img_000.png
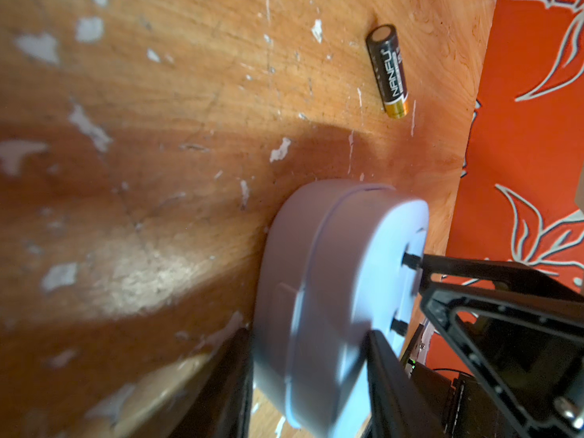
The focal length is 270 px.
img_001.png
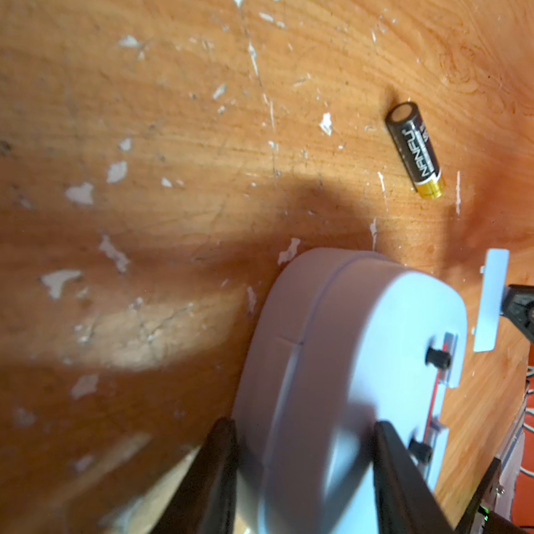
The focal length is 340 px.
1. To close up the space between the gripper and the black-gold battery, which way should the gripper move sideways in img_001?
right
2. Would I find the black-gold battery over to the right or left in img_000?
right
